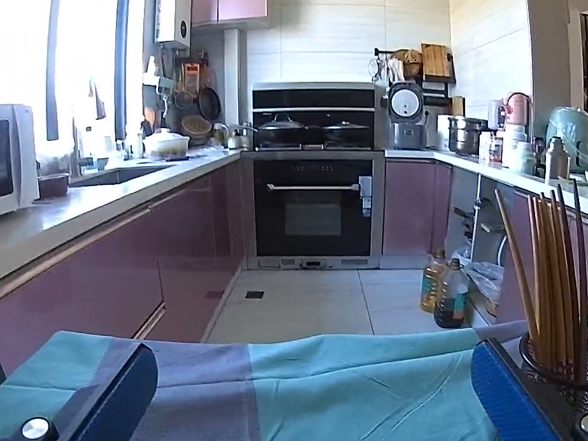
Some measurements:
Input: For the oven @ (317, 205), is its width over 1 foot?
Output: Yes.
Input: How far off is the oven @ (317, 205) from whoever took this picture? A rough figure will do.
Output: Depth: 8 feet.
